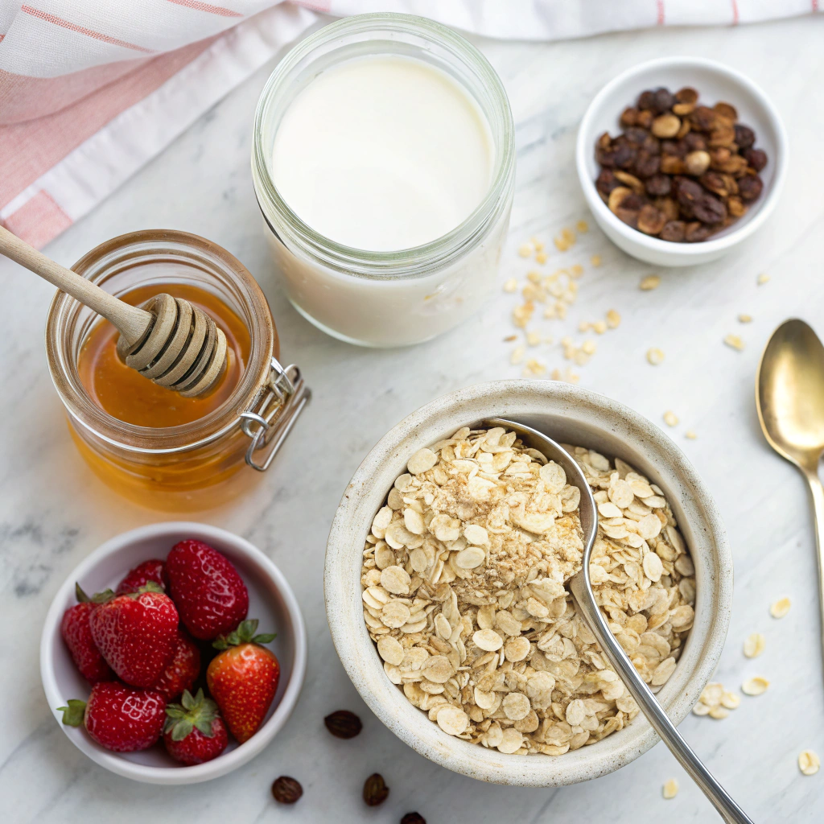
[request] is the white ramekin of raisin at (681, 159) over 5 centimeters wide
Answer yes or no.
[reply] Yes
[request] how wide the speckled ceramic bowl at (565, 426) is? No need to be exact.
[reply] 14 centimeters
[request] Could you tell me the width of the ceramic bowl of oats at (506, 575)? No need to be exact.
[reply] About 14 centimeters, judging by the image.
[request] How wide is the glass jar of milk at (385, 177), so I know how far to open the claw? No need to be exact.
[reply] roughly 9 centimeters
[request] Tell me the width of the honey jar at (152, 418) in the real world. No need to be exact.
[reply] Somewhere near 8 centimeters.
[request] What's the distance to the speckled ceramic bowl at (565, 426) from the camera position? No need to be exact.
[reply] Roughly 45 centimeters.
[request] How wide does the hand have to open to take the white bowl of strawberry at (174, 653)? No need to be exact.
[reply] The white bowl of strawberry at (174, 653): about 10 centimeters.
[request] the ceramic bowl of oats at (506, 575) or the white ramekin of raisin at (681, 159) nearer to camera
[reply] Pretty sure it's the ceramic bowl of oats.
